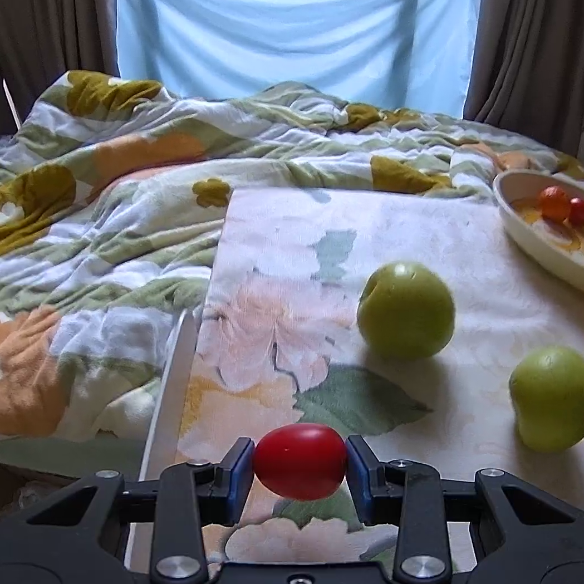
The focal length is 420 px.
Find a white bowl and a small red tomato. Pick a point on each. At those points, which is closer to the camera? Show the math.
White bowl: pixel (511, 186), depth ≈ 35.0 cm
Small red tomato: pixel (298, 460), depth ≈ 12.9 cm
Comparison: 12.9 < 35.0
Answer: small red tomato
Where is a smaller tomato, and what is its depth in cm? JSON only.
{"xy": [555, 204], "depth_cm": 32.8}
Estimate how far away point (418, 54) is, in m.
1.18
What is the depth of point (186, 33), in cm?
109.4
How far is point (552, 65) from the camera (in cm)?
99.7
